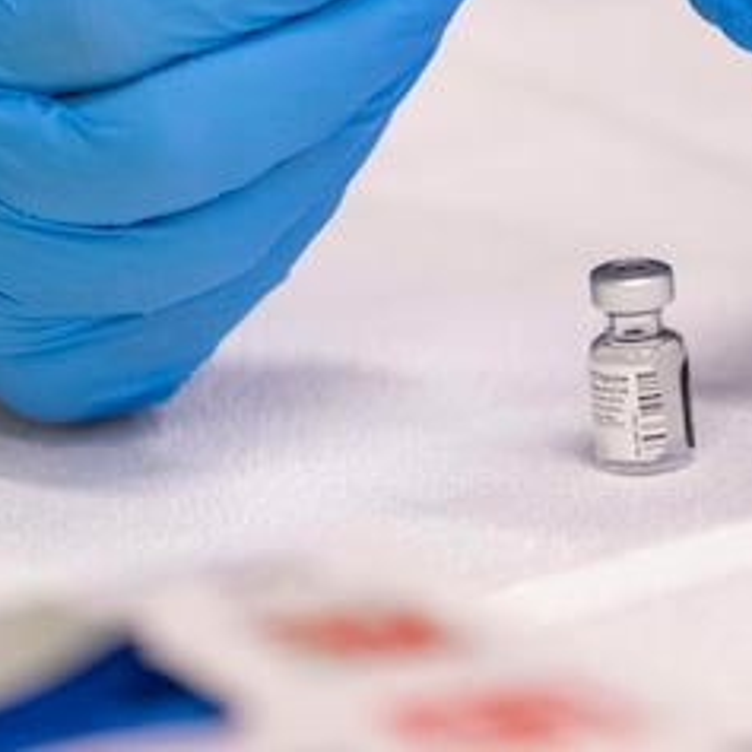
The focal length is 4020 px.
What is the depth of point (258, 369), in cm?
73.7
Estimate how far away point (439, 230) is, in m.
0.812
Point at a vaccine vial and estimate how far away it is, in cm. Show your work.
Position in the image: (639, 369)
Endpoints: (629, 258), (645, 471)
Size in pixels = √((645 − 629)² + (471 − 258)²) = 214 px
Real size ≈ 3.6 cm
Depth = focal length × real size ÷ size in pixels = 4020 × 3.6 ÷ 214 = 67.6 cm
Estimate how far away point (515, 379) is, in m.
0.725
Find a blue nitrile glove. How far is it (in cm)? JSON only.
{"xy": [103, 99], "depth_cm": 66.2}
